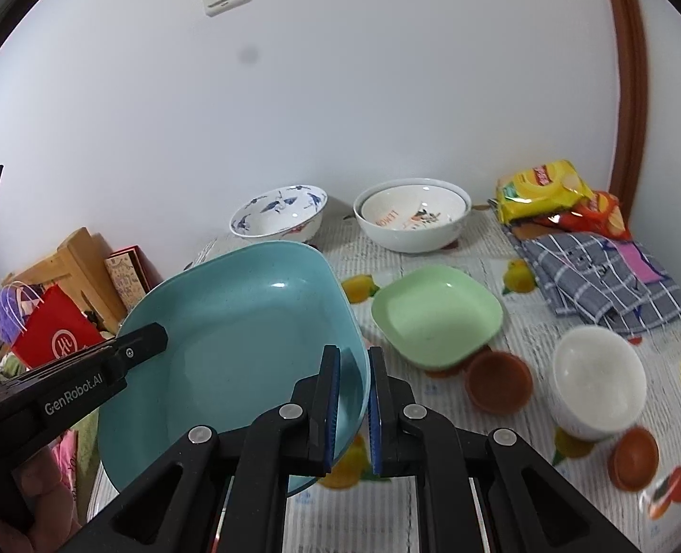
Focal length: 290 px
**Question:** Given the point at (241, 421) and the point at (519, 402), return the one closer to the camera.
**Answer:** the point at (241, 421)

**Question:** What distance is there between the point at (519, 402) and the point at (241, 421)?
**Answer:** 0.241 meters

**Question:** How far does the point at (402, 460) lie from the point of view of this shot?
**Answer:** 0.062 meters

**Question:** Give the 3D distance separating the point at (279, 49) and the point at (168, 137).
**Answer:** 0.306 meters

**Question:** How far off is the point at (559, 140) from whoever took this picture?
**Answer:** 0.433 meters

